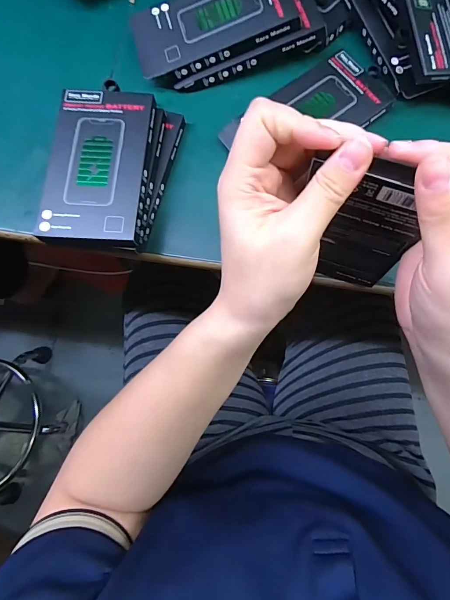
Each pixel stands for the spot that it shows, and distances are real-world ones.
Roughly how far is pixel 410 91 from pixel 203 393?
1.070ft

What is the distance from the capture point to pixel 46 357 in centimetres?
103.3

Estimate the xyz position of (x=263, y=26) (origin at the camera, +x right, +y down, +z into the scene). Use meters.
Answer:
(0.037, -0.252, 0.296)

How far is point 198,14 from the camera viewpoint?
31.6 cm

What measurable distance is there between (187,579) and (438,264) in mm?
231

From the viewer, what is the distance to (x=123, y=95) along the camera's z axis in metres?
0.300

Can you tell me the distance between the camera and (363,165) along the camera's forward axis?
0.516 feet

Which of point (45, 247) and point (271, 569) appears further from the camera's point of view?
point (45, 247)

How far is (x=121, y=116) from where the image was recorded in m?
0.293

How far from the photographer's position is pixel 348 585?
8.18 inches

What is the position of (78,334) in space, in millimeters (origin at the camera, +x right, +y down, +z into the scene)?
(-407, 90, 1058)

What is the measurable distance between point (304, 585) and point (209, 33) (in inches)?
17.10

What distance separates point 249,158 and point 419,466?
0.456m

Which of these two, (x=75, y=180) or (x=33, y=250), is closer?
(x=75, y=180)

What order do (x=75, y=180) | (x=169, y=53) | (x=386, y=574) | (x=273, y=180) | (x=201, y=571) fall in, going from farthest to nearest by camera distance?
(x=169, y=53), (x=75, y=180), (x=201, y=571), (x=386, y=574), (x=273, y=180)

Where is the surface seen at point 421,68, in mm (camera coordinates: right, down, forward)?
(165, -195, 258)

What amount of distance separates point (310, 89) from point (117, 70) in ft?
0.645

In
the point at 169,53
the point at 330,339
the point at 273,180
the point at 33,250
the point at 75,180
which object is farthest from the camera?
the point at 33,250

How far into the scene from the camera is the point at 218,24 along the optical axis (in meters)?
0.309

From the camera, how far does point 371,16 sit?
30.1 centimetres

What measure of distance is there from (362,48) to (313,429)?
0.428 m

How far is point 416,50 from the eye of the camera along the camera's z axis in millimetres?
259

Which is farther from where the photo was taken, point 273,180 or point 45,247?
point 45,247
